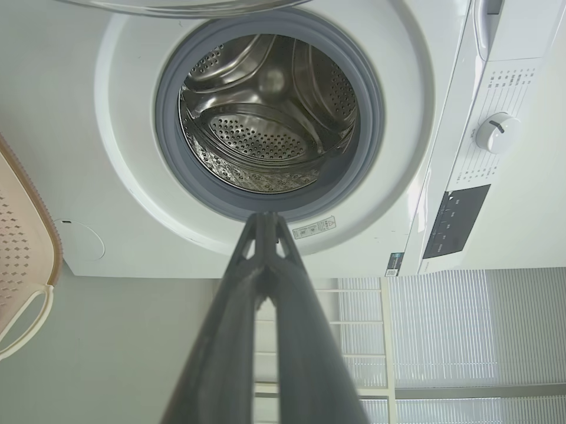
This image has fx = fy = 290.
Q1. Camera-wise, the spot at pixel (93, 313) or the spot at pixel (546, 95), which is closer?
A1. spot at pixel (546, 95)

Q2. Camera-wise, the spot at pixel (361, 326) or the spot at pixel (386, 161), which is closer?
A2. spot at pixel (386, 161)

Q3. Camera-wise, the spot at pixel (533, 192) or the spot at pixel (324, 127), which is closer?
A3. spot at pixel (533, 192)

Q4. The spot at pixel (16, 307) — depth? In centimetres, please. Number only.
A4. 38.8

Q5. The spot at pixel (386, 161) and the spot at pixel (16, 307): distance? In centimetres, please. Number only.
A5. 58.8

